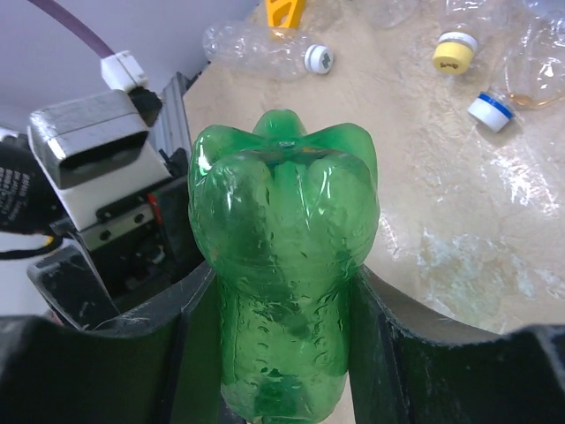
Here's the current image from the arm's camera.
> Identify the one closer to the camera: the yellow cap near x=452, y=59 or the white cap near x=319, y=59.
the yellow cap
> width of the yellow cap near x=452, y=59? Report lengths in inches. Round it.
1in
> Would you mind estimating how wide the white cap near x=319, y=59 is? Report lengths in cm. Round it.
3cm
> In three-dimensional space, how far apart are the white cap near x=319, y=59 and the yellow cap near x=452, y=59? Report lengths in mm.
166mm
